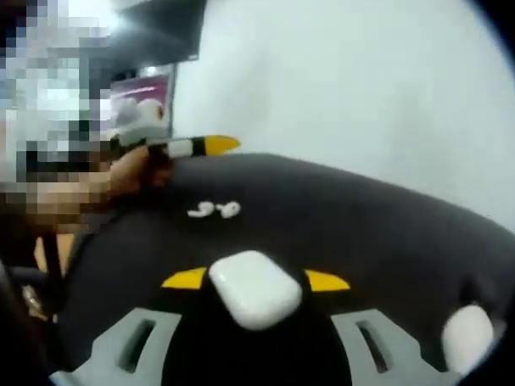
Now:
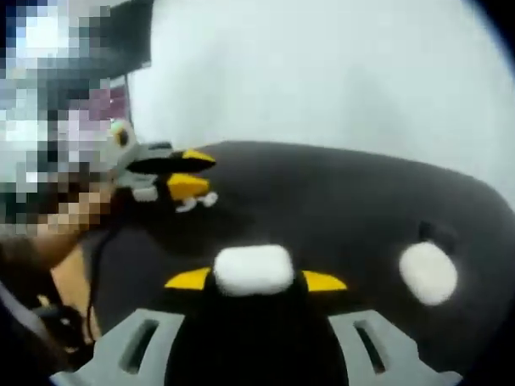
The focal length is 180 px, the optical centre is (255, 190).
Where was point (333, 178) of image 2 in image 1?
[373, 211]
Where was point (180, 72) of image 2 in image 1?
[226, 74]
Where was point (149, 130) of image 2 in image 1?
[187, 127]
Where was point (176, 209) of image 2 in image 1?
[189, 213]
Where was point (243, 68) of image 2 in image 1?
[291, 79]
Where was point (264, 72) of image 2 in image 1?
[312, 86]
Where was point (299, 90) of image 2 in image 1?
[346, 110]
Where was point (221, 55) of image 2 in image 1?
[269, 63]
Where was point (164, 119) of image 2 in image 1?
[204, 118]
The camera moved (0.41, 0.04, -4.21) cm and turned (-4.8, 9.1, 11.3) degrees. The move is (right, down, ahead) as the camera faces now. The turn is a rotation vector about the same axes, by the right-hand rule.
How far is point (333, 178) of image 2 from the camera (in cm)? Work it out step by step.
Same point in image 1: (373, 211)
Lens distortion: too large to triangulate
Estimated depth: about 30.4 cm
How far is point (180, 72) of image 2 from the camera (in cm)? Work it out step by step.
Same point in image 1: (226, 74)
Lens distortion: too large to triangulate
Estimated depth: about 90.6 cm
